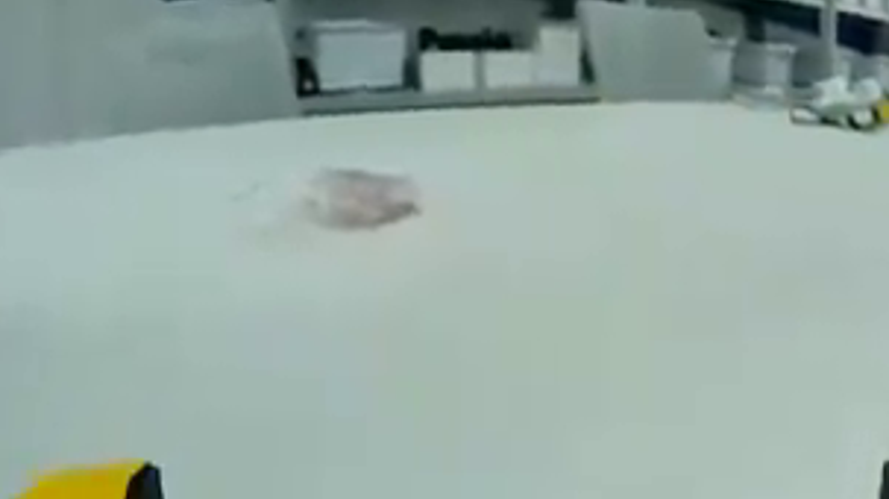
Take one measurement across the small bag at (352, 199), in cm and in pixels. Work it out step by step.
Real size ≈ 8.5 cm
Endpoints: (300, 199), (421, 199)
Size in the image = 421 - 300 = 121 px
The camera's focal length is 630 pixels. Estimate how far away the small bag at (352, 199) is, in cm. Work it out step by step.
Depth = focal length · real size / size in the image = 630 · 8.5 / 121 = 44.3 cm
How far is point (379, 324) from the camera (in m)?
0.258
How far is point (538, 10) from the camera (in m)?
3.092
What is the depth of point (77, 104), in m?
2.104
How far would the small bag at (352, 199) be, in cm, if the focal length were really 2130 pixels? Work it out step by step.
Depth = focal length · real size / size in the image = 2130 · 8.5 / 121 = 149.6 cm
